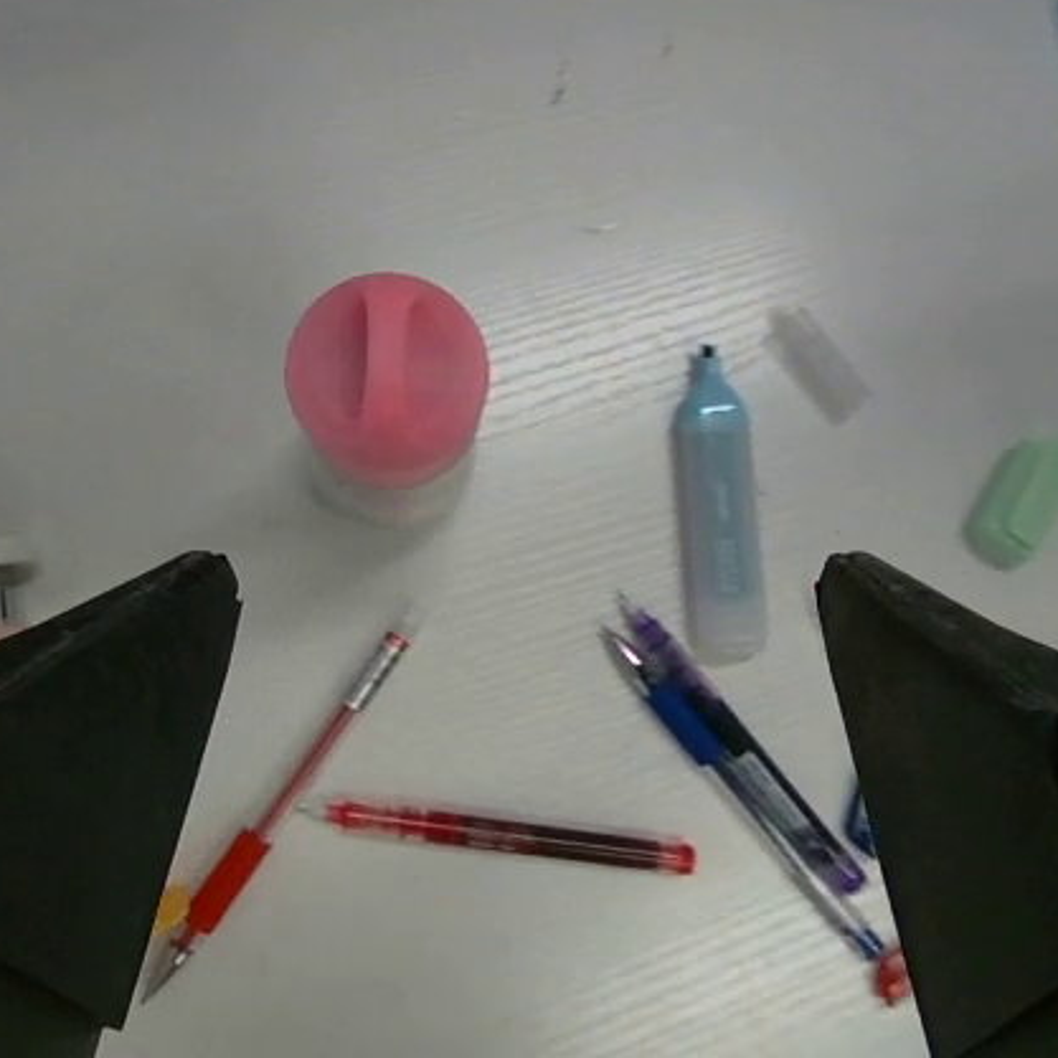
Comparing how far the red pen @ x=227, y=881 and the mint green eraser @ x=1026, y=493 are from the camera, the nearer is the red pen.
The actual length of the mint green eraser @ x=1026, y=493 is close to 0.05 m.
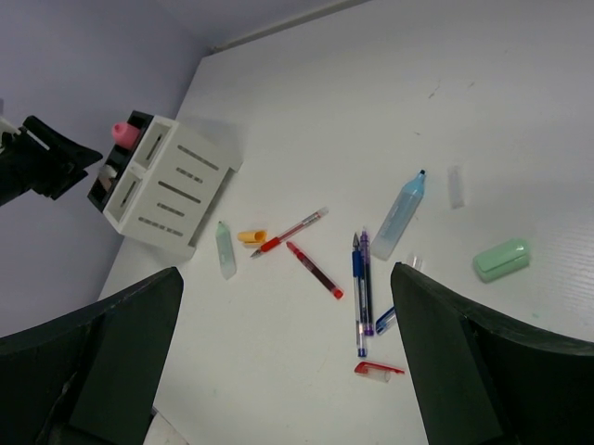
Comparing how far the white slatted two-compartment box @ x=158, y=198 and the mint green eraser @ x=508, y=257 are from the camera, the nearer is the mint green eraser.
